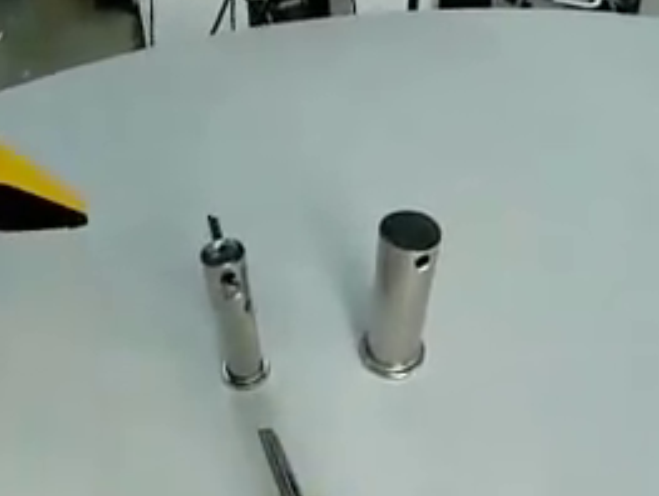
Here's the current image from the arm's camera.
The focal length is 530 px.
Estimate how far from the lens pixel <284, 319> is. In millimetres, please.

About 218 mm.

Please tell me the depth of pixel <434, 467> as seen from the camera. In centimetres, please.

Somewhere near 17.0 cm.

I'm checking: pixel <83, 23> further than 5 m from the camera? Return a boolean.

false

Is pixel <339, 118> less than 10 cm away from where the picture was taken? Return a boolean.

false

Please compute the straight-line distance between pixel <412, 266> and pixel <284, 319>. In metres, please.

~0.075 m

